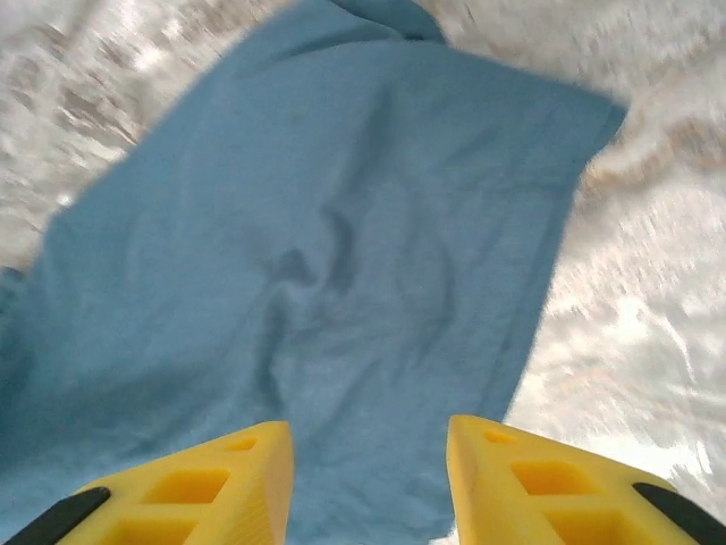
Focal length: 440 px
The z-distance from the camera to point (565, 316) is 20.9 centimeters.
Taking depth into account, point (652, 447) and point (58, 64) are 49.8 centimeters apart.
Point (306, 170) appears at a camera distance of 25.9 centimeters.
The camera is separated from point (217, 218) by 29.6 centimeters.
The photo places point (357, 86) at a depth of 23.8 centimeters.
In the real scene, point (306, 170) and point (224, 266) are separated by 9.1 centimeters, point to point.
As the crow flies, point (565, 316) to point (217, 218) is 22.0 centimeters.
